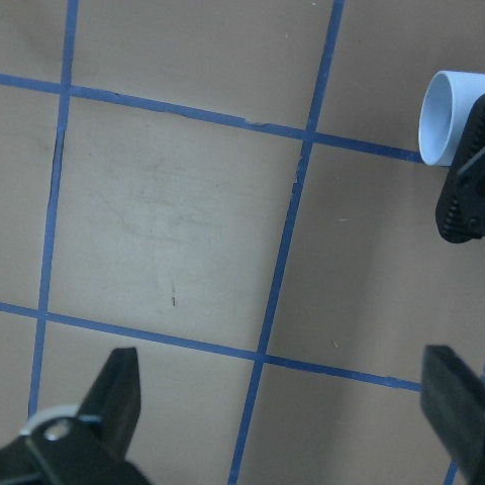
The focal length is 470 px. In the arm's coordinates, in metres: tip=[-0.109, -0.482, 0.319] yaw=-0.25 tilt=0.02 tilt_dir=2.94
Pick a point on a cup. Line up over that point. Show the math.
Cup: at (454, 91)
Spot straight below the gripper: (270, 213)
Error right in the picture ≈ 0.137 m
Error up in the picture ≈ 0.105 m
Picture right, in the arm's axes = (cos(yaw), sin(yaw)) = (cos(-0.25), sin(-0.25)) = (0.969, -0.247)
Picture up, in the arm's axes = (-sin(yaw), cos(yaw)) = (0.247, 0.969)
Move = error right × picture right + error up × picture up = 0.137 × (0.969, -0.247) + 0.105 × (0.247, 0.969) = (0.159, 0.068) m
Target = tip + move = (-0.109, -0.482) + (0.159, 0.068) = (0.050, -0.414) m
Length of the move = √(0.159² + 0.068²) = 0.173 m
Lined up already (within 0.02 m)? 0.173 ≥ 0.02, so no
